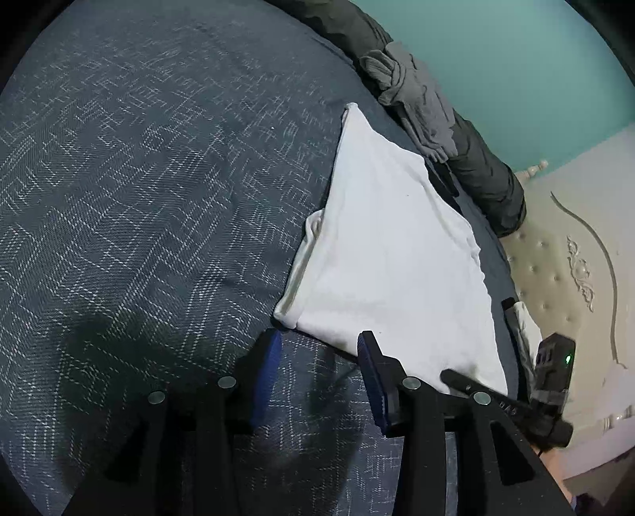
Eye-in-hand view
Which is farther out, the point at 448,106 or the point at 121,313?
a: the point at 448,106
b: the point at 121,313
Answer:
a: the point at 448,106
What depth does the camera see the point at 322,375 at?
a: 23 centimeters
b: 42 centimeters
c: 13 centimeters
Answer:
c: 13 centimeters
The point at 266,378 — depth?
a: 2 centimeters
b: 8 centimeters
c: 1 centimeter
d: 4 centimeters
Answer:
b: 8 centimeters
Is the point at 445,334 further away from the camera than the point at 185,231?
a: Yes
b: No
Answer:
a: Yes
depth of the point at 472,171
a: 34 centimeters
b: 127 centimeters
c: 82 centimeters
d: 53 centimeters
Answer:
c: 82 centimeters
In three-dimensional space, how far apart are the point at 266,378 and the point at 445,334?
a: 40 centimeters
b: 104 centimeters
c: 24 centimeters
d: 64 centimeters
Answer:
c: 24 centimeters
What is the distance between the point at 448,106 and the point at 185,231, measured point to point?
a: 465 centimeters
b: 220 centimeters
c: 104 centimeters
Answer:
c: 104 centimeters
